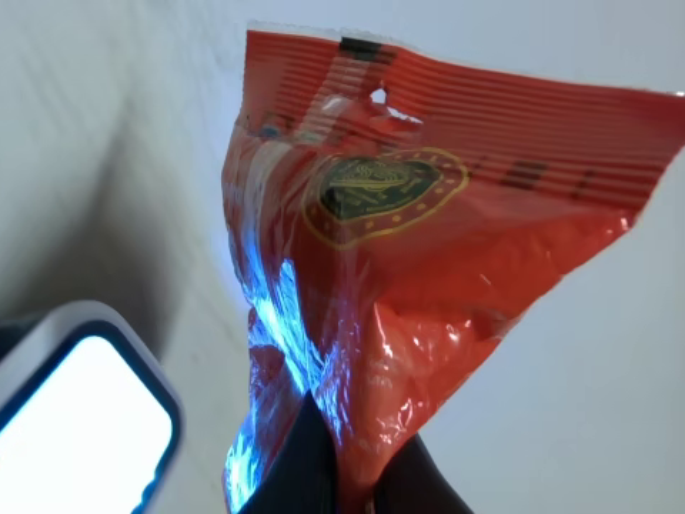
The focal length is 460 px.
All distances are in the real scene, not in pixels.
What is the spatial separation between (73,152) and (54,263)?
0.186ft

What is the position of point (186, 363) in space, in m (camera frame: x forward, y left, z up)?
(0.249, 0.084, -0.057)

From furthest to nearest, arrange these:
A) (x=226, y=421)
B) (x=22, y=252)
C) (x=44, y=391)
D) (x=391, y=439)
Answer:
(x=226, y=421) → (x=22, y=252) → (x=44, y=391) → (x=391, y=439)

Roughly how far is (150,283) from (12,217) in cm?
6.8

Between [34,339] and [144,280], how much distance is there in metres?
0.080

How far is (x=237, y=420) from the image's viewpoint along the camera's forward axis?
267 millimetres

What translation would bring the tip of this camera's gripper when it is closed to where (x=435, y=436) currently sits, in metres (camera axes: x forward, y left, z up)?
(0.186, -0.057, -0.074)

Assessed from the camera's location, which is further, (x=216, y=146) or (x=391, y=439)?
(x=216, y=146)

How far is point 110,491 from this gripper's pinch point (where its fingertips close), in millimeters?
124

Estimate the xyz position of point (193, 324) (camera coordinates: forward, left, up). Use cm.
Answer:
(24.0, 7.7, -3.5)

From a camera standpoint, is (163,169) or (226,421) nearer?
(163,169)

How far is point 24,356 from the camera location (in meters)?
0.146

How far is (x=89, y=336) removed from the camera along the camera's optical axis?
168mm

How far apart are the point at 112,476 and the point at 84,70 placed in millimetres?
161

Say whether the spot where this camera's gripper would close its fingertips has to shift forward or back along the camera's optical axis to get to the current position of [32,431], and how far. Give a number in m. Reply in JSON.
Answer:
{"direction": "forward", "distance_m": 0.050}

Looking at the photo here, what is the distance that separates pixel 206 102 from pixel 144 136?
31mm

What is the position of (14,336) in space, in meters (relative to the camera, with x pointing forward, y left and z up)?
(0.154, 0.110, -0.027)

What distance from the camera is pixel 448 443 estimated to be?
284 mm

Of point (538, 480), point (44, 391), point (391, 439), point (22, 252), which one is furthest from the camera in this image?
point (538, 480)

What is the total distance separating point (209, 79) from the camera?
19.4 centimetres

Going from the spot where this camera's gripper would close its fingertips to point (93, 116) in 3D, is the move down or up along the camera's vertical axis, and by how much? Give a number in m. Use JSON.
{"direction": "up", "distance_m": 0.095}

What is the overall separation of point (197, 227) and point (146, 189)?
0.093ft

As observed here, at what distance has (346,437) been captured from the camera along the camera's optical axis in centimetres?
6.9

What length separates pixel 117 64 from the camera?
0.190 m

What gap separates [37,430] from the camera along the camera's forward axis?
0.482 feet

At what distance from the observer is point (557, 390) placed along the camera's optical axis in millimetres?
273

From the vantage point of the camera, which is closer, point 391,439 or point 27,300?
point 391,439
